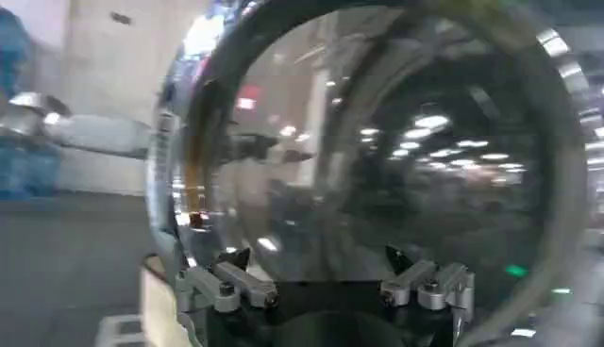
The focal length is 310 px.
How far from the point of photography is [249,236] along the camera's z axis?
0.264 metres

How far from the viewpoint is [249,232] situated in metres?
0.264

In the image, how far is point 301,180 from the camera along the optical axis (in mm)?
262

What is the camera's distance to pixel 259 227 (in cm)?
26.4
